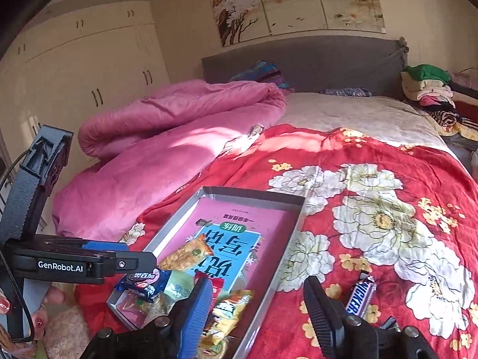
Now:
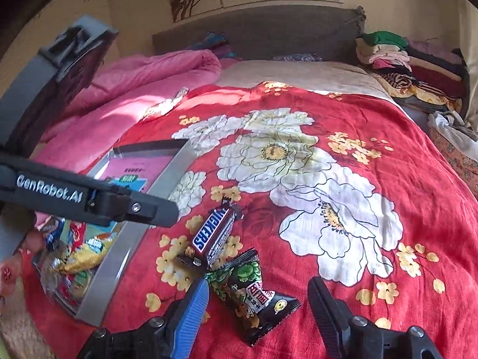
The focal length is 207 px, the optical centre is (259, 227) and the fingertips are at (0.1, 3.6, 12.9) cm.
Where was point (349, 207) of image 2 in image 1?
[446, 278]
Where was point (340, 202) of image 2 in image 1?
[440, 274]
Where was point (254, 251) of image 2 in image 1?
[393, 318]
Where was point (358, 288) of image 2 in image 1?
[451, 339]
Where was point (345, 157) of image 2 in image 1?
[436, 229]
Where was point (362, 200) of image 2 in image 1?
[453, 272]
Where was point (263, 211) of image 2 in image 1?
[391, 283]
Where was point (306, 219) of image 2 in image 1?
[421, 290]
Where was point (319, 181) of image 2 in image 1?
[427, 257]
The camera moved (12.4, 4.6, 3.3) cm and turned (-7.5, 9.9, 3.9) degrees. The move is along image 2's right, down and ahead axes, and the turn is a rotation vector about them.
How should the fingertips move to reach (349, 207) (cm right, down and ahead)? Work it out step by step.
Match in image 1: (446, 278)
Lens distortion: too large to triangulate
Estimated depth ≈ 19.8 cm
Right of the camera ≈ 9.3 cm
Down from the camera ≈ -2.0 cm
Offset = (right, down, depth) − fingertips = (9.3, -2.0, 19.8) − (0.1, 3.6, 12.9) = (9.2, -5.6, 6.9) cm
Between the fingers? no
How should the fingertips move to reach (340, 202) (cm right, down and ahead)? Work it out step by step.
Match in image 1: (440, 274)
Lens distortion: too large to triangulate
Estimated depth ≈ 20.3 cm
Right of the camera ≈ 8.4 cm
Down from the camera ≈ -2.6 cm
Offset = (right, down, depth) − fingertips = (8.4, -2.6, 20.3) − (0.1, 3.6, 12.9) = (8.3, -6.2, 7.4) cm
Between the fingers? no
